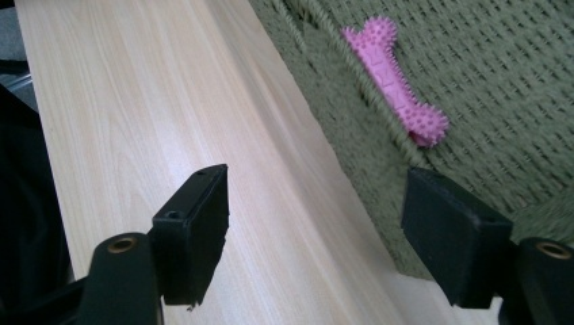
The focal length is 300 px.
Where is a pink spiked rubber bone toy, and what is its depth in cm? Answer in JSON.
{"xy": [425, 121], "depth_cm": 20.8}
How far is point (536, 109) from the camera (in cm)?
23.1
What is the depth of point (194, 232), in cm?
7.0
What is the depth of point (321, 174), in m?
0.242
